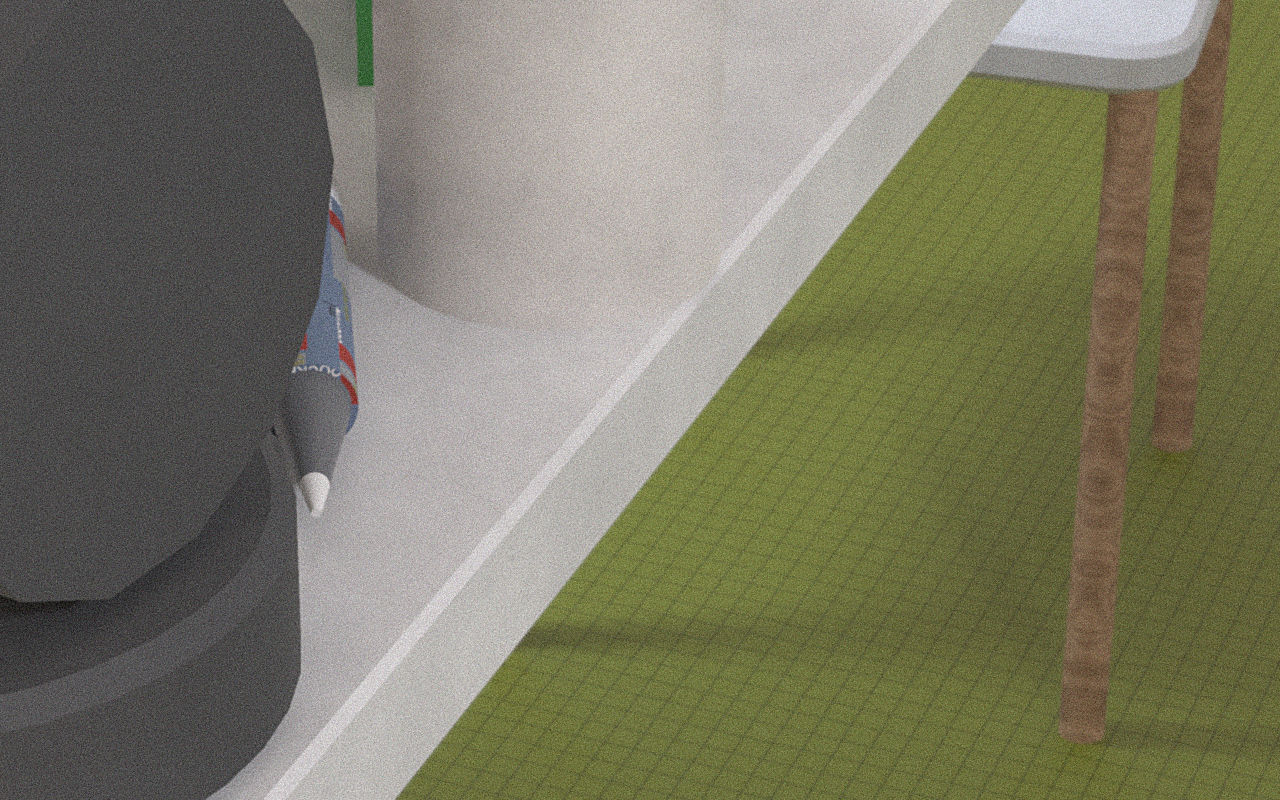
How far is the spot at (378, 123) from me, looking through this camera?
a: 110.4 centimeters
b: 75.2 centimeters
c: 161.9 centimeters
b
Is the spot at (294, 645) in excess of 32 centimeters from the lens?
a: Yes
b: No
a
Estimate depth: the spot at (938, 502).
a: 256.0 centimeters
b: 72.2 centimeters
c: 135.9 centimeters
a
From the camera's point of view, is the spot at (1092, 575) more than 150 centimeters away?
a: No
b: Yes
b
